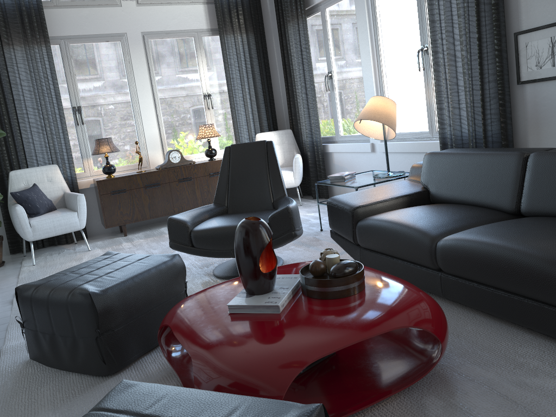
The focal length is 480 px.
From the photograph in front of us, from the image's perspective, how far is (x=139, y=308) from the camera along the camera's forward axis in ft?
6.91

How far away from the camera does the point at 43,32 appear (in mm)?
4706

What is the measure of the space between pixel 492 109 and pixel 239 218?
6.04 feet

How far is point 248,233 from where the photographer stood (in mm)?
1704

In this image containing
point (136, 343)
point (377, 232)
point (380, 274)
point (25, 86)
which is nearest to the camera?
point (380, 274)

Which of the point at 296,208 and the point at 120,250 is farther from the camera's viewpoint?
the point at 120,250

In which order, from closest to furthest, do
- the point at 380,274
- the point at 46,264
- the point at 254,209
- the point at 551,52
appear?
the point at 380,274
the point at 551,52
the point at 254,209
the point at 46,264

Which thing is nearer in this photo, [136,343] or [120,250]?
[136,343]

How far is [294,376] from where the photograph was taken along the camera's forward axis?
1347 millimetres

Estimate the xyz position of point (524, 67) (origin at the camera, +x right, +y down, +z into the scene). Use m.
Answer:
(1.55, -0.77, 3.03)

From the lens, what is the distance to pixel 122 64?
17.0ft

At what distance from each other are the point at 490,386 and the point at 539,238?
0.63m

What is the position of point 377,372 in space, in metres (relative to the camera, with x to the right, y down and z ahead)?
(0.36, 0.65, 1.72)

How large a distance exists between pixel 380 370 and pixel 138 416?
0.98 meters

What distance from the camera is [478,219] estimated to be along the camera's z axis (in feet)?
7.74

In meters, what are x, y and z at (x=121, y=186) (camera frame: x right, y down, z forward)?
(-1.56, -0.03, 4.78)

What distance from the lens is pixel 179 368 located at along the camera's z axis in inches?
73.6

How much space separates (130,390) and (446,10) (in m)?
3.20

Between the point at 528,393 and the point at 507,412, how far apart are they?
0.41 feet

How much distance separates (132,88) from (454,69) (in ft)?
11.1

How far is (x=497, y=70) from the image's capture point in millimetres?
3135

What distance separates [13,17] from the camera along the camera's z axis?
4582mm

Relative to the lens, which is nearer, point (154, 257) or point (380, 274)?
point (380, 274)
